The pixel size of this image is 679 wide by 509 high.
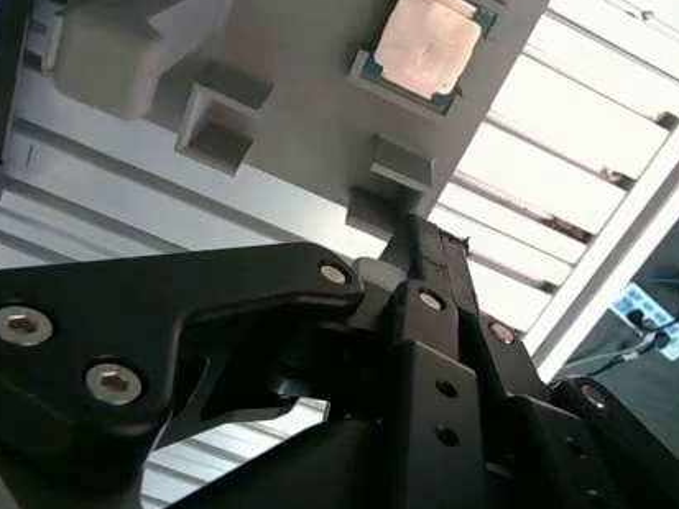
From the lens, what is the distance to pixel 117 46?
208mm

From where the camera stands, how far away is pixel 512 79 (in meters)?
0.341

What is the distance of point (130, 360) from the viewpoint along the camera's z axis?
0.076 m

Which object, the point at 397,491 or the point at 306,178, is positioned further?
the point at 306,178

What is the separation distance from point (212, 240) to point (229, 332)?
1.045 ft

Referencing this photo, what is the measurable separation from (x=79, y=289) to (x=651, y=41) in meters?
0.330

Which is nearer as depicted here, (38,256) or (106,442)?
(106,442)

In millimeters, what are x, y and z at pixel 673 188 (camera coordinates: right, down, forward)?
(192, -38, 363)

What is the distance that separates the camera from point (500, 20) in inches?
12.28

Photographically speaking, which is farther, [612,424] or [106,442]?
[612,424]

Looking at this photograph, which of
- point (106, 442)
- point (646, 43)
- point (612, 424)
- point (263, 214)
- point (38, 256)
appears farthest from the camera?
point (38, 256)

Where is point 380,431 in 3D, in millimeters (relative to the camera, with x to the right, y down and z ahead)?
(6, 24, 88)

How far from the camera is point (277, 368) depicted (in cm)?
10.8

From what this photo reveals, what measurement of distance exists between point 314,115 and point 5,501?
0.306 metres

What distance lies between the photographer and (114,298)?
0.278 feet

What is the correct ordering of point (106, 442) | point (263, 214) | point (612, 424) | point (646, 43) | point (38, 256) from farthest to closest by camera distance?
point (38, 256) → point (263, 214) → point (646, 43) → point (612, 424) → point (106, 442)

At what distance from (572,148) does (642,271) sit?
1069 mm

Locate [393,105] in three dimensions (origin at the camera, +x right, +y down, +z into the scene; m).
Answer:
(0.029, -0.079, 0.348)

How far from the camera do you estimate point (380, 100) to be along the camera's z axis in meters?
0.348

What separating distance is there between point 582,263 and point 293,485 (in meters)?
0.353

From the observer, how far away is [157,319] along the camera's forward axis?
0.084 metres

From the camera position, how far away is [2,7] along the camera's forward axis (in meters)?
0.334

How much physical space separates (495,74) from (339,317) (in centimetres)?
26.1
